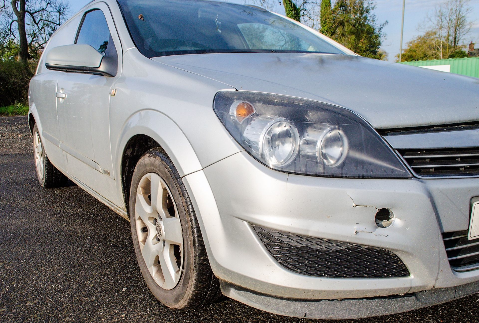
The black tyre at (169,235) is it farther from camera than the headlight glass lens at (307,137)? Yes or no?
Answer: Yes.
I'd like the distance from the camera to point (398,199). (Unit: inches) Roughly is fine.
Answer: 66 in.
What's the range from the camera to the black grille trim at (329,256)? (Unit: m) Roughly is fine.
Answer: 1.71 m.
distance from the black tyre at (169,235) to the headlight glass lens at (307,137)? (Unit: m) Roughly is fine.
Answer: 0.62 m.
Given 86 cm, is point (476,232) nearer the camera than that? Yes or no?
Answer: No.
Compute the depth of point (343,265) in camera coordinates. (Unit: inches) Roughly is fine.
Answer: 68 in.
